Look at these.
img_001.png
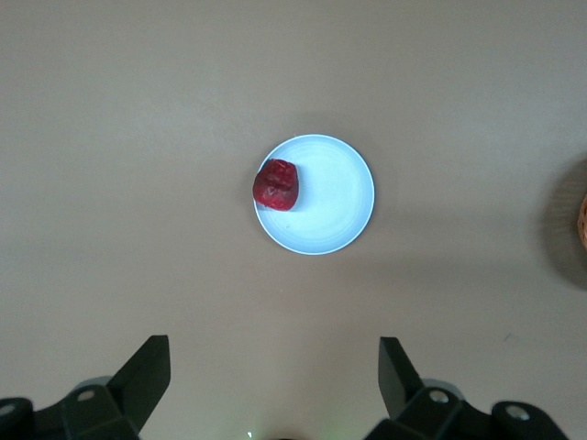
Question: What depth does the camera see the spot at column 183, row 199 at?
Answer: Approximately 61.9 centimeters

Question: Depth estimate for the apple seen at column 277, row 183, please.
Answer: Approximately 54.2 centimeters

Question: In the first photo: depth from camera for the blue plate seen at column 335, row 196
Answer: Approximately 59.8 centimeters

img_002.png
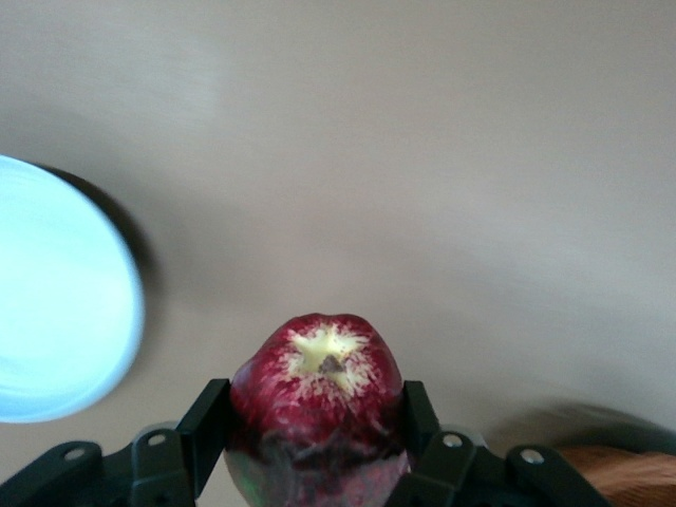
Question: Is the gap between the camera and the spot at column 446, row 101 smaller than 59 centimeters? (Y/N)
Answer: Y

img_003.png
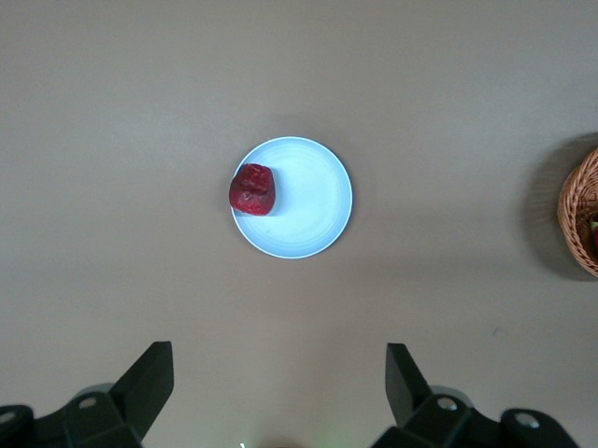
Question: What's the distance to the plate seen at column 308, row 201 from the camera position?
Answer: Approximately 60.3 centimeters

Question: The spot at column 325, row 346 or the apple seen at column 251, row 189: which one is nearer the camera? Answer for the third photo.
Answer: The apple seen at column 251, row 189

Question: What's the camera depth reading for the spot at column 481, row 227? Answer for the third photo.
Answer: Approximately 60.8 centimeters

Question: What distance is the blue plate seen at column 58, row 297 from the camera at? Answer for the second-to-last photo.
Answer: Approximately 30.2 centimeters

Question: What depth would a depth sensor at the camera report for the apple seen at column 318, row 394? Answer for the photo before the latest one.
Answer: Approximately 13.4 centimeters

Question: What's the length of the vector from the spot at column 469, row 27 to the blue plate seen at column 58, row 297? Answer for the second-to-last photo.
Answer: Approximately 35.7 centimeters

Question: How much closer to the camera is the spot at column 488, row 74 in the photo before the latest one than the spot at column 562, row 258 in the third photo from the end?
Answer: 30.8 centimeters

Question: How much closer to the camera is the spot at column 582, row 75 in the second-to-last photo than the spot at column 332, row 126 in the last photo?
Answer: 29.4 centimeters

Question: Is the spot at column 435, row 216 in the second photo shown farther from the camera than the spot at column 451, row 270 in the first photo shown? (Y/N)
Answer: N

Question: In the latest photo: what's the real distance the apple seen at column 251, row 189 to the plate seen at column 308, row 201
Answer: Approximately 10.5 centimeters

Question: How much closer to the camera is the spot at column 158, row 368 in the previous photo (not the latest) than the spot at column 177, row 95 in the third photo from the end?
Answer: 26.6 centimeters

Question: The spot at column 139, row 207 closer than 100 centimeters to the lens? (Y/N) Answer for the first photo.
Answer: Y

